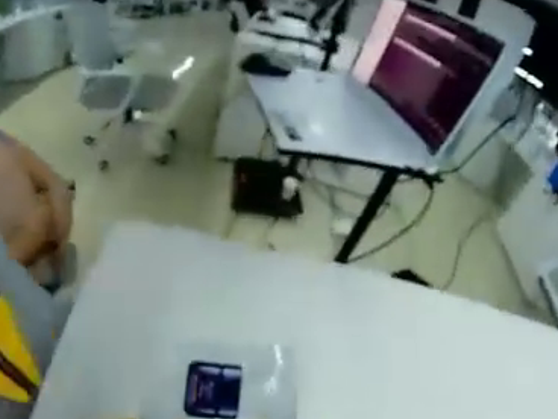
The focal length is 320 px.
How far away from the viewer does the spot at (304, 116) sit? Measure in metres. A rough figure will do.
Approximately 0.5m.
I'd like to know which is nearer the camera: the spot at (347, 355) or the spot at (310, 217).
The closer one is the spot at (347, 355).
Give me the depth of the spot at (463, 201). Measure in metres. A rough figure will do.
Approximately 2.6m.
